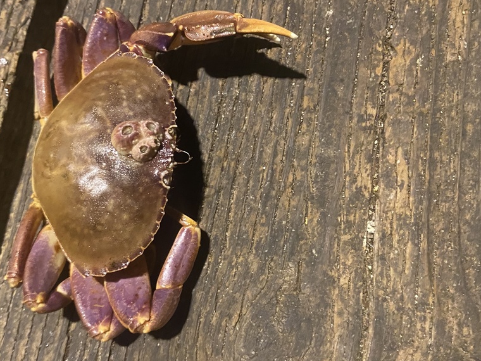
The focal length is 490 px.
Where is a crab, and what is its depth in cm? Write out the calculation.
Location: (109, 171)
Edge pixels: (88, 332), (133, 26)
Span in the image = √((133 − 88)² + (332 − 26)²) = 309 px
Real span ≈ 12.6 cm
Distance from the camera = focal length × real span / span in the image = 490 × 12.6 / 309 = 20.0 cm
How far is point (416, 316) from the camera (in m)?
0.181
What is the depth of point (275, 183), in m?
0.207
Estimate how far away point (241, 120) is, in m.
0.216
